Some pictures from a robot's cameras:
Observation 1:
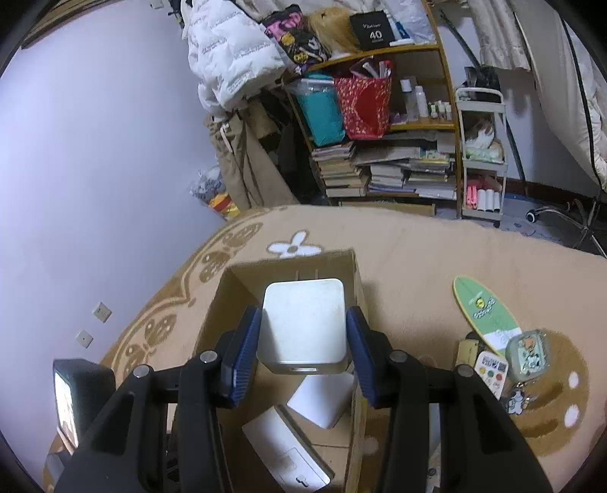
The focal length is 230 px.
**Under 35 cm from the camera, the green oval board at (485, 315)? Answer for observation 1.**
yes

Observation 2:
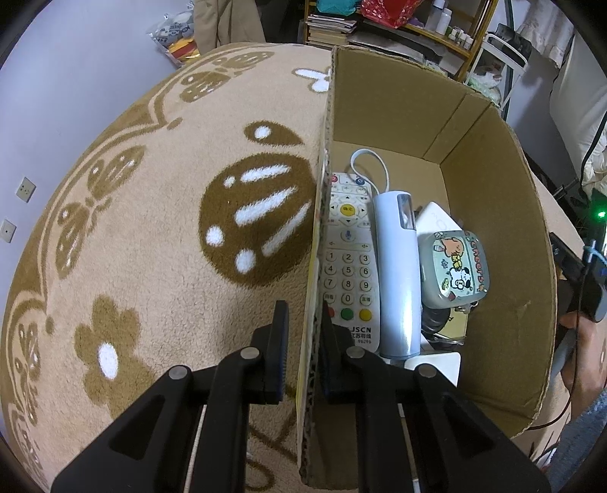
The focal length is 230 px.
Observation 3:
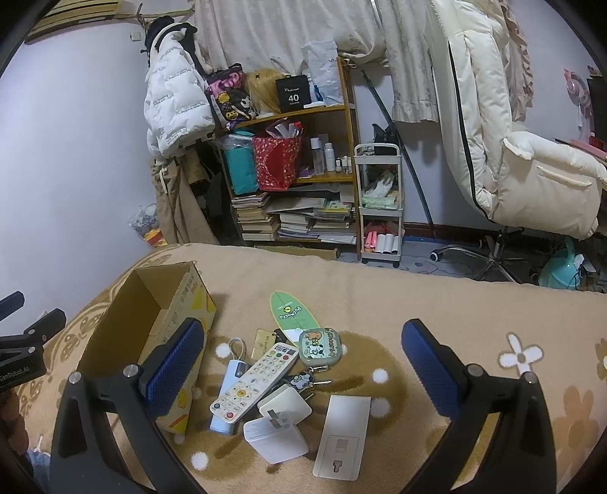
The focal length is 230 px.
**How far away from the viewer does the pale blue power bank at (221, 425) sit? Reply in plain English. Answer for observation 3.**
Approximately 21.3 cm.

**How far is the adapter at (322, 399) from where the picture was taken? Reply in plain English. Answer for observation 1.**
The adapter at (322, 399) sits about 19.4 cm away.

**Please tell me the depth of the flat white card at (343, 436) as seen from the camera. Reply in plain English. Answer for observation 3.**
19.3 cm or so.

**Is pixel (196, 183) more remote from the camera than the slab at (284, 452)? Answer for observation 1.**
yes

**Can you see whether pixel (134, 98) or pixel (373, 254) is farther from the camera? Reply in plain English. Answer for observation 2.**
Pixel (134, 98) is farther.

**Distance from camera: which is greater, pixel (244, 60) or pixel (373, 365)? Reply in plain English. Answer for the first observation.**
Farther: pixel (244, 60)

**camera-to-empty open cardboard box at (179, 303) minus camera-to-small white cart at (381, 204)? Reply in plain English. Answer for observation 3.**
My estimate is -67.0 cm.

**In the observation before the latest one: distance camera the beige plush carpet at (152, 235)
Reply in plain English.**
Roughly 18.3 cm.

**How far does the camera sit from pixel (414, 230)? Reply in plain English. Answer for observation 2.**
It's about 13.9 cm away.

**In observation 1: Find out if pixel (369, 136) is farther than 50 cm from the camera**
yes

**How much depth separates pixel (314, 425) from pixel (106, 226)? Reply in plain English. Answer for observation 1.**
Pixel (106, 226) is farther by 66.3 cm.

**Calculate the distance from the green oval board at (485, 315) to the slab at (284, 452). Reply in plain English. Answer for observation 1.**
Around 26.5 cm.

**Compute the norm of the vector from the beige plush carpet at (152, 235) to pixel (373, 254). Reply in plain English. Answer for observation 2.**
Roughly 18.8 cm in a straight line.

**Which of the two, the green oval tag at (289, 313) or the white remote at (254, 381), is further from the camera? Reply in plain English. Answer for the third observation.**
It would be the green oval tag.

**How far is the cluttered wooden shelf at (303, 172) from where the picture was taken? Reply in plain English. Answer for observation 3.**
108.6 cm from the camera.

